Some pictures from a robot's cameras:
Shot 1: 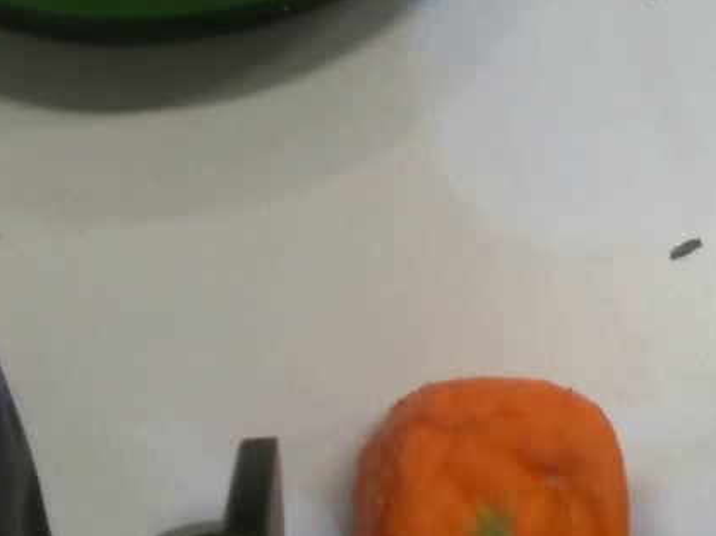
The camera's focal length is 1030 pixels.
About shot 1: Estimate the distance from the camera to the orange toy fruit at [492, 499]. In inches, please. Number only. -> 7.8
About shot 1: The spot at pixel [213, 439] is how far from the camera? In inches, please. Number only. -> 9.4
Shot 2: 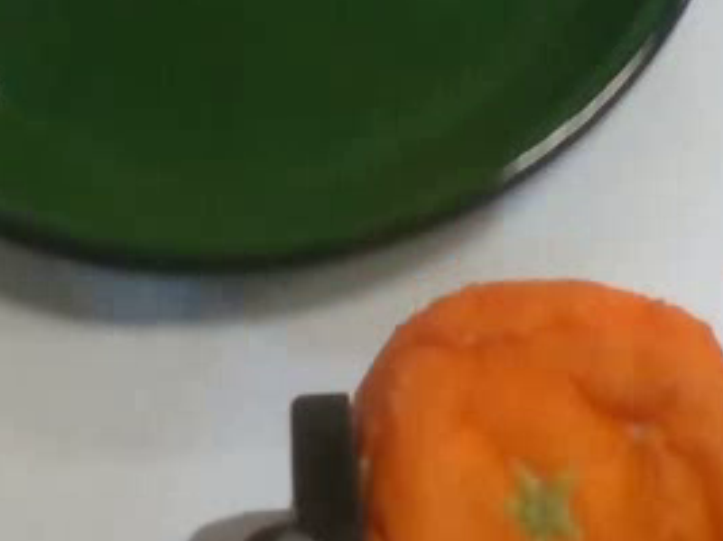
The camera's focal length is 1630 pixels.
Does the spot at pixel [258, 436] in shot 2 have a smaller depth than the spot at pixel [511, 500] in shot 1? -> No.
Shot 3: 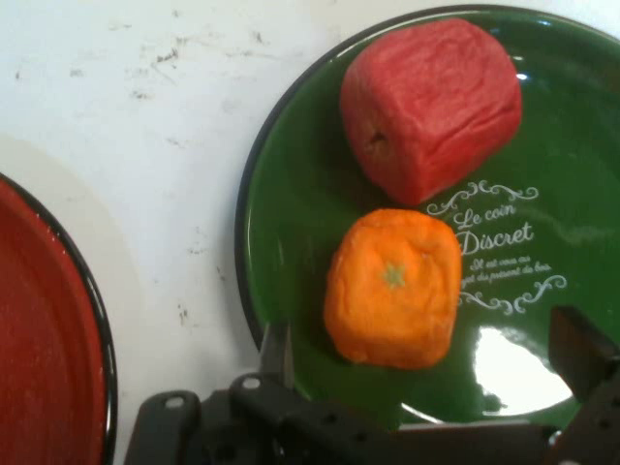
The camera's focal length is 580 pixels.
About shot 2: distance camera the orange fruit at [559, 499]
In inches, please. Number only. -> 6.6
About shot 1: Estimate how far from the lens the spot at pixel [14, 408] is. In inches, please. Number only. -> 9.2
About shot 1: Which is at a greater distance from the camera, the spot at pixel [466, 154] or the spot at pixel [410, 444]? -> spot at pixel [466, 154]
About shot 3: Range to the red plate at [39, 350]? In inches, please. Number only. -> 9.8
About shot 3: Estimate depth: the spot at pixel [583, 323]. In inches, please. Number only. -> 6.3
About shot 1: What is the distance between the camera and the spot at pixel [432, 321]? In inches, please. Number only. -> 9.7
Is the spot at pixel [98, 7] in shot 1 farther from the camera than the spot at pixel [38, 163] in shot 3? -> No.
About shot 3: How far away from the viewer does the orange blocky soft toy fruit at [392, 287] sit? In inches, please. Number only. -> 8.7
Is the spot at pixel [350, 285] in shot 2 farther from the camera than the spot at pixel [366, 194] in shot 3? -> Yes.
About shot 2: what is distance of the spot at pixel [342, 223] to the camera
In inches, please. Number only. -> 13.1
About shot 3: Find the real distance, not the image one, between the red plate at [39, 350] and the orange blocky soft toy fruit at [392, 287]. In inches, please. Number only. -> 6.0
